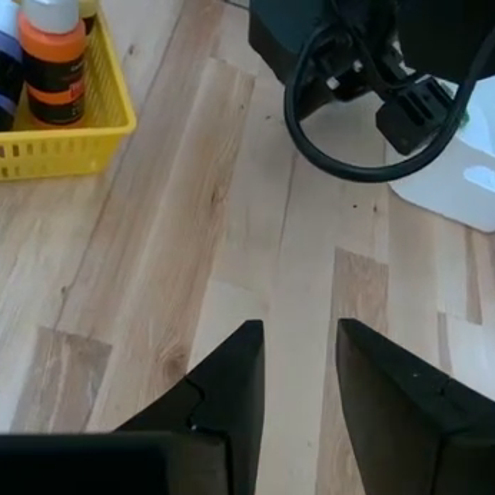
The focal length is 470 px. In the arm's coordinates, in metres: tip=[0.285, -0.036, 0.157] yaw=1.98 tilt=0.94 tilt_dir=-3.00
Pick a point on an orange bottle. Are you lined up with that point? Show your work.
Orange bottle: at (53, 35)
Spot straight below the gripper: (179, 454)
Error right in the image ≈ -0.101 m
Error up in the image ≈ 0.185 m
Image right, in the arm's axes = (cos(yaw), sin(yaw)) = (cos(1.98), sin(1.98)) = (-0.398, 0.917)
Image up, in the arm's axes = (-sin(yaw), cos(yaw)) = (-0.917, -0.398)
Move = error right * image right + error up * image up = -0.101 * (-0.398, 0.917) + 0.185 * (-0.917, -0.398) = (-0.129, -0.166) m
New position = tip + move = (0.285, -0.036) + (-0.129, -0.166) = (0.156, -0.202) m
Distance to move = sqrt((-0.129)^2 + (-0.166)^2) = 0.210 m
Lined up (within 0.02 m)? 0.210 >= 0.02, so no
